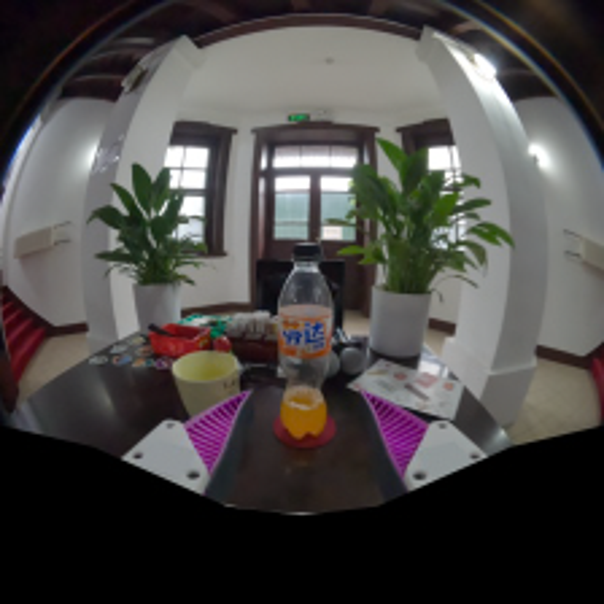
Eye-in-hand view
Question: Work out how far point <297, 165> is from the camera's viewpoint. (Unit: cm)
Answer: roughly 314.8 cm

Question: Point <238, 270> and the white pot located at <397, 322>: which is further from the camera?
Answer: point <238, 270>

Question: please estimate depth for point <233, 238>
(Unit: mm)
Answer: roughly 3174 mm

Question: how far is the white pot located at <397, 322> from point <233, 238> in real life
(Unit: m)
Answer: roughly 3.101 m

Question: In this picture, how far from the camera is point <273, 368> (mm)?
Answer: roughly 425 mm

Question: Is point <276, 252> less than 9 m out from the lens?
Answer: yep

